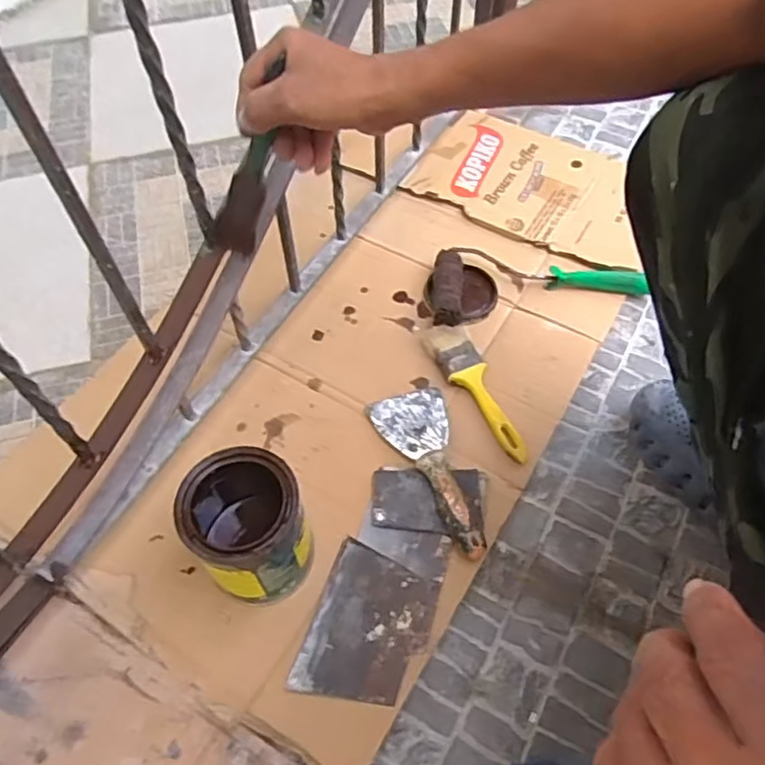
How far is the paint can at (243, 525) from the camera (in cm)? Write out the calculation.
Opposite edges: (250, 446), (250, 603)
Physical span: about 14.7 cm
Span in pixels = 603 - 446 = 157 px
Focal length: about 630 px
Distance from the camera = focal length * physical span / span in pixels = 630 * 14.7 / 157 = 59.0 cm
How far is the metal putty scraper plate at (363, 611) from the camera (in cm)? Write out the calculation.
Opposite edges: (358, 540), (296, 692)
Physical span: about 15.6 cm
Span in pixels = sqrt((358 - 296)^2 + (692 - 540)^2) = 164 px
Distance from the camera = focal length * physical span / span in pixels = 630 * 15.6 / 164 = 59.9 cm
